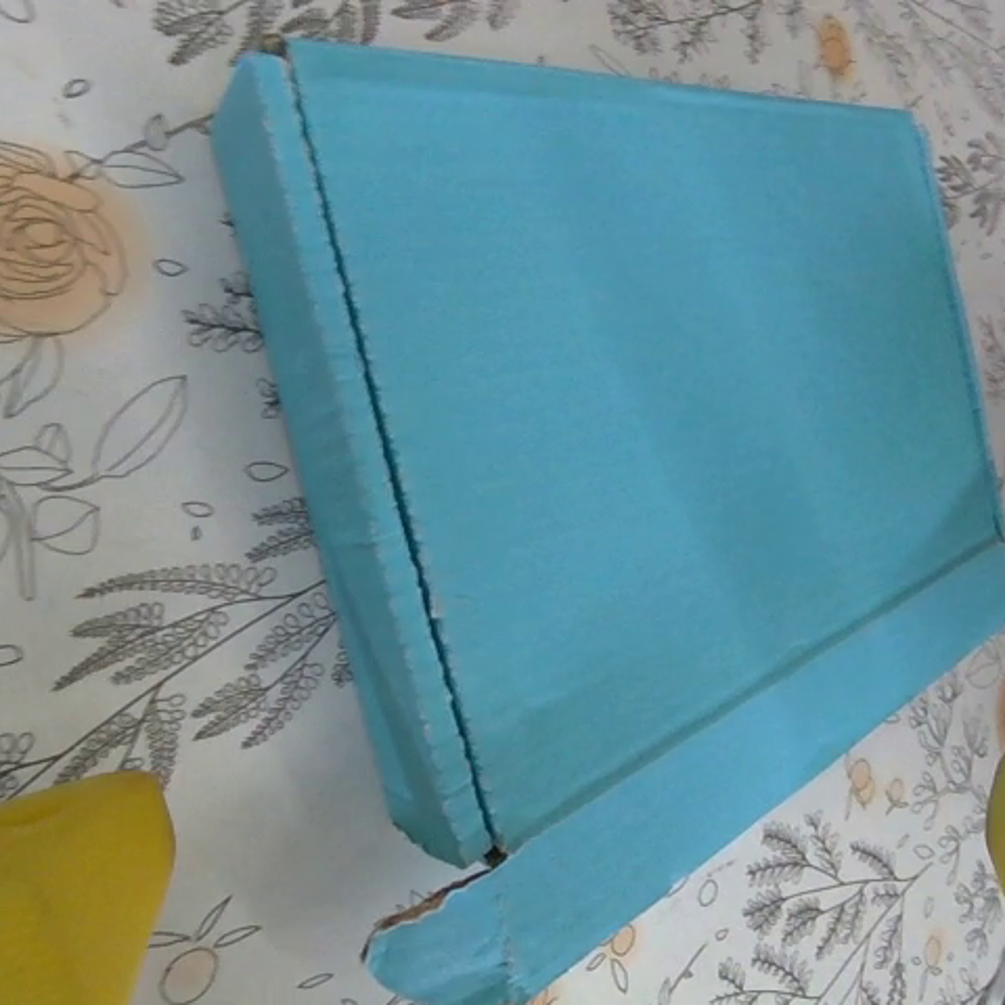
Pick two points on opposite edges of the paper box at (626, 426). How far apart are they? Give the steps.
Actual size ≈ 15.3 cm
Edges: (559, 70), (709, 856)
Apparent size = √((709 - 559)² + (856 - 70)²) = 800 px
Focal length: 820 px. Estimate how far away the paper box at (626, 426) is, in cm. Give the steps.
Depth = focal length · actual size / apparent size = 820 · 15.3 / 800 = 15.7 cm
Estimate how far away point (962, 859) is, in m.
0.27
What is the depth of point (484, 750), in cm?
12.9
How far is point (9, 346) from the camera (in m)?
0.12
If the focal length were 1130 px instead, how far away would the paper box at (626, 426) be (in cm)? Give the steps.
Depth = focal length · actual size / apparent size = 1130 · 15.3 / 800 = 21.6 cm
